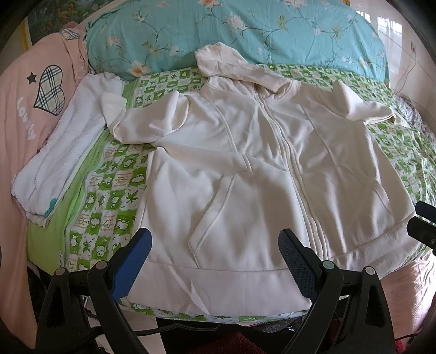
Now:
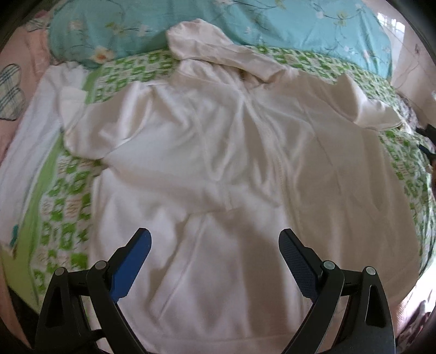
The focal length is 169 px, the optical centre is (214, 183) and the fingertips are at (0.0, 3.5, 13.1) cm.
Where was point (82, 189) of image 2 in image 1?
[133, 166]
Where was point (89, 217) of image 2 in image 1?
[140, 183]
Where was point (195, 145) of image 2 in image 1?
[224, 135]
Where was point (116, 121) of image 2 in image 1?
[163, 118]
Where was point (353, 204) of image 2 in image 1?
[345, 172]
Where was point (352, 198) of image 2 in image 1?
[344, 168]
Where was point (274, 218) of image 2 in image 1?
[282, 175]
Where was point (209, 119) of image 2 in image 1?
[233, 119]
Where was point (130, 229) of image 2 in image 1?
[179, 185]
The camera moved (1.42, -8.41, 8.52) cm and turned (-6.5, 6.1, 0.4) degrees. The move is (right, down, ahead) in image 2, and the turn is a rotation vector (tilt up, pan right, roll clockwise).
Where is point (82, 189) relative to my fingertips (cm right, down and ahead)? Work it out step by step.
Match in image 1: (133, 166)
Lens distortion: too large to triangulate
Depth by eye: about 22.0 cm
Right of the camera: about -22.2 cm
Down from the camera: about 1.1 cm
Offset = (right, down, depth) - fingertips = (-22.2, 1.1, 22.0) - (0.0, 3.5, 13.1) = (-22.2, -2.4, 8.9) cm
Between the fingers? no
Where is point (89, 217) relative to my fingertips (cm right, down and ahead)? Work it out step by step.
Match in image 1: (140, 183)
Lens distortion: too large to triangulate
Depth by eye: about 19.7 cm
Right of the camera: about -18.7 cm
Down from the camera: about 5.2 cm
Offset = (right, down, depth) - fingertips = (-18.7, 5.2, 19.7) - (0.0, 3.5, 13.1) = (-18.7, 1.7, 6.6) cm
Between the fingers? no
